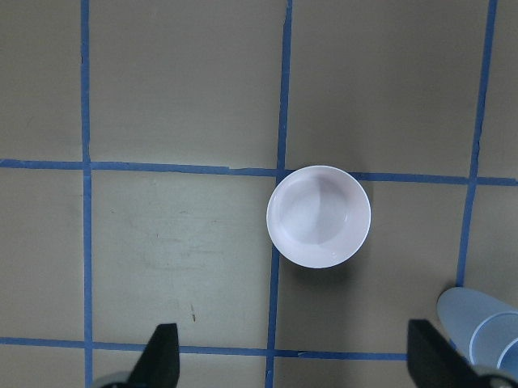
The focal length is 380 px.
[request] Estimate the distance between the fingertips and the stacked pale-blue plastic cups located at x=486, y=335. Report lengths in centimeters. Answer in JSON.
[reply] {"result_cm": 31.7}
